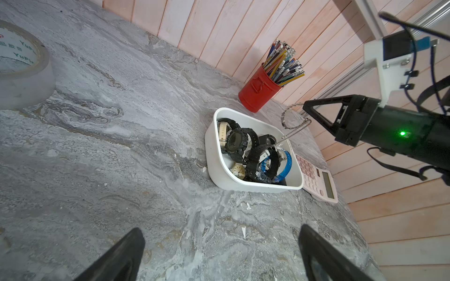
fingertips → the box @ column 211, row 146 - 20.8 centimeters
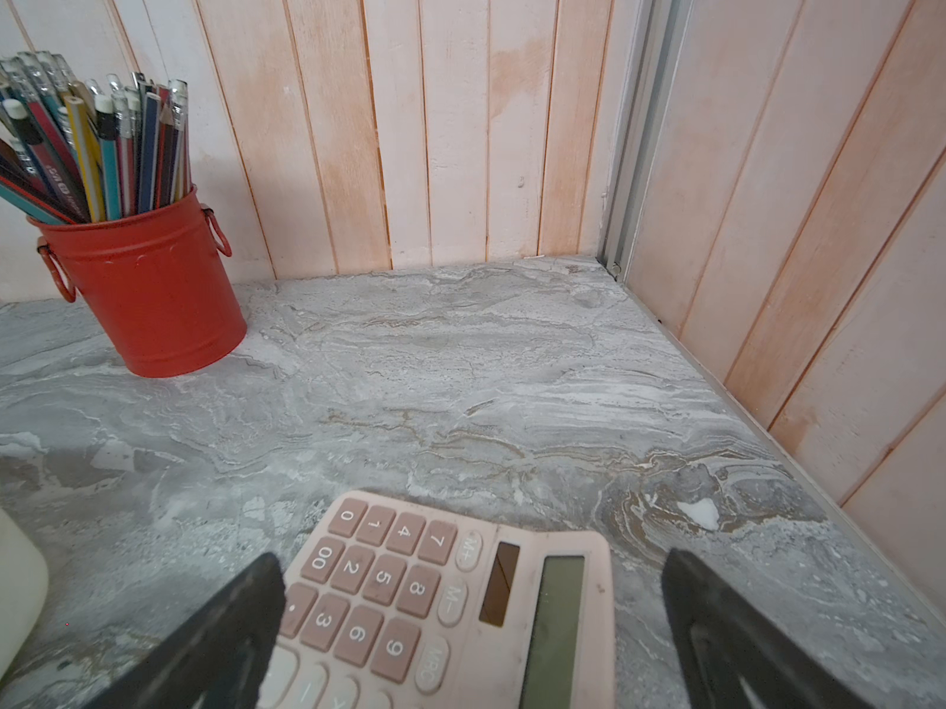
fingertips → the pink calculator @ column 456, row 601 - 8.9 centimeters
